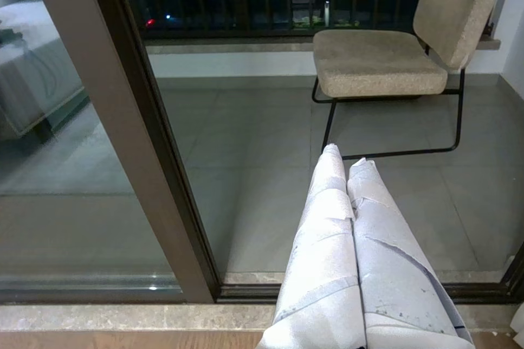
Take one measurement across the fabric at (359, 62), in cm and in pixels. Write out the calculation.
Actual size ≈ 50.3 cm
Endpoints: (315, 64), (431, 60)
Size in the image = √((431 − 315)² + (64 − 60)²) = 116 px
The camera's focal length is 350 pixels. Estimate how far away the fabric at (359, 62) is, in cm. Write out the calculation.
Depth = focal length × actual size ÷ size in the image = 350 × 50.3 ÷ 116 = 151.8 cm
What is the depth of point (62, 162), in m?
1.602
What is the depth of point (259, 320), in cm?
103.7
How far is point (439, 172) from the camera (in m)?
1.562
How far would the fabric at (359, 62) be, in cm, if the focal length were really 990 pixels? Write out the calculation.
Depth = focal length × actual size ÷ size in the image = 990 × 50.3 ÷ 116 = 429.3 cm
